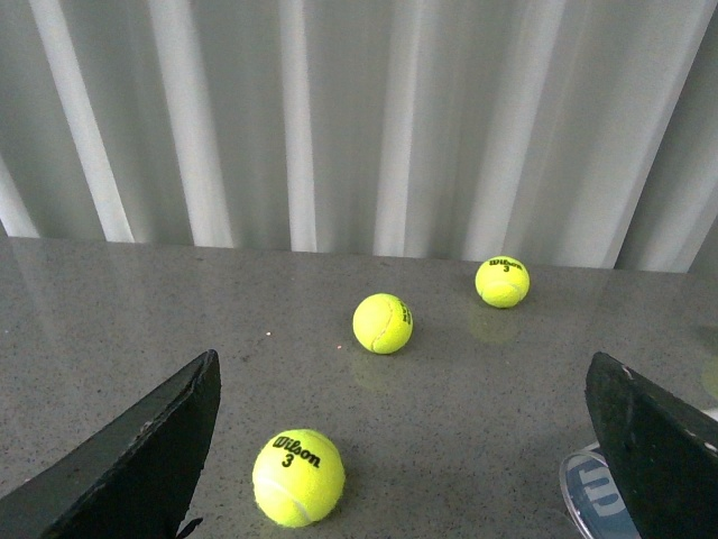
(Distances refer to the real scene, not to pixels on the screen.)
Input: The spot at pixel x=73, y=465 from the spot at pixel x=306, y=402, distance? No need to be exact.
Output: 40 cm.
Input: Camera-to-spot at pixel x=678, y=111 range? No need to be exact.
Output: 60 cm.
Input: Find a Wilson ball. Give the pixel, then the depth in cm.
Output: x=300, y=477, 31 cm
